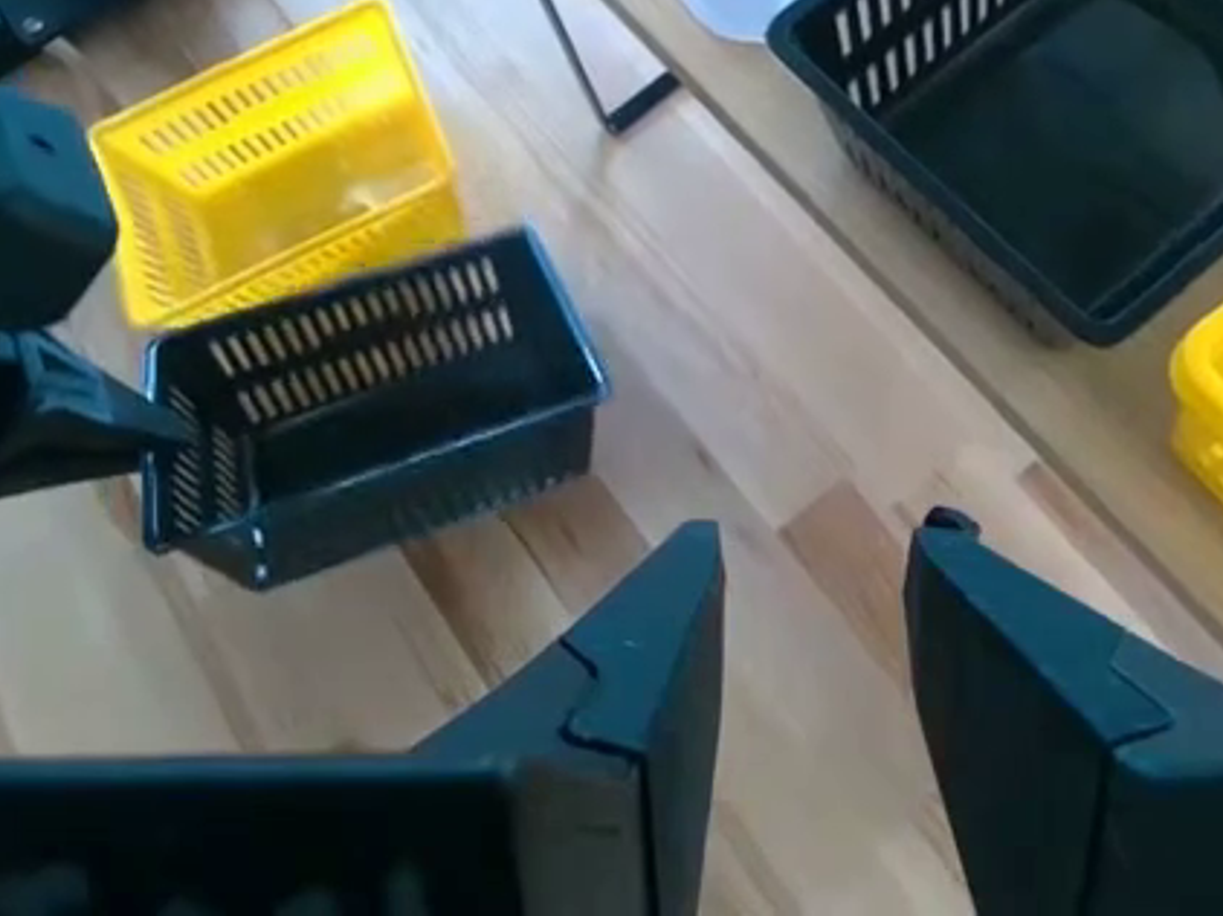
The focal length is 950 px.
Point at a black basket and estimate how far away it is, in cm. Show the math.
Location: (386, 398)
Opposite edges: (324, 290), (400, 539)
Size in the image = √((400 - 324)² + (539 - 290)²) = 260 px
Actual size ≈ 9.8 cm
Depth = focal length × actual size / size in the image = 950 × 9.8 / 260 = 35.8 cm
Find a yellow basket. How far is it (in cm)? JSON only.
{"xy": [279, 172], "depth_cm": 47.3}
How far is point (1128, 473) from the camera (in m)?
0.238
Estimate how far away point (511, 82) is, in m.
0.477
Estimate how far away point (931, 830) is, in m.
0.353
